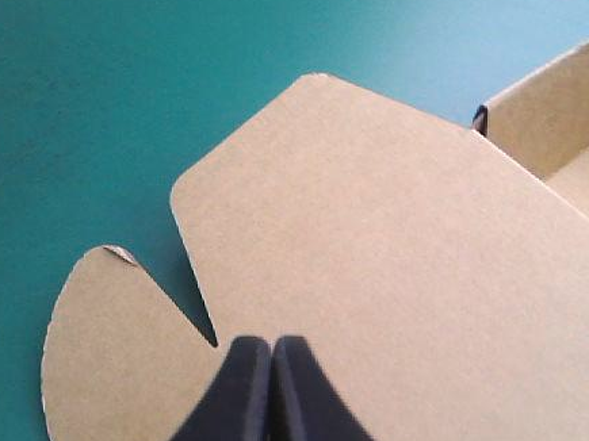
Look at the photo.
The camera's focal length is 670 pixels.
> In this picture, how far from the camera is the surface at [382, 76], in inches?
20.7
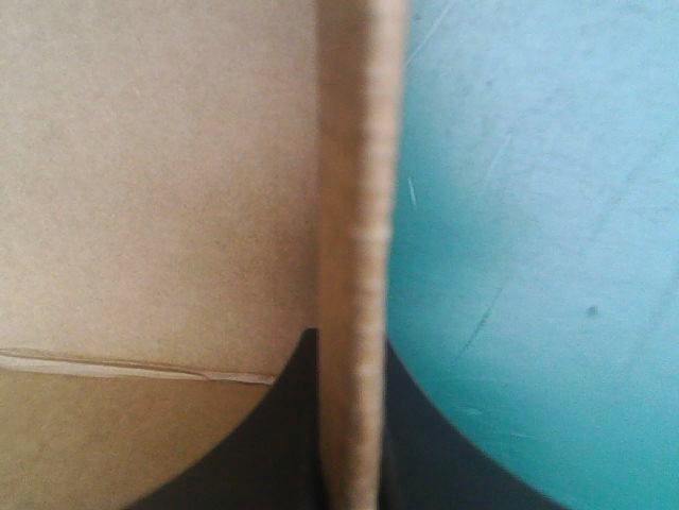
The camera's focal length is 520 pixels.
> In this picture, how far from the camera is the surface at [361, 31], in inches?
6.5
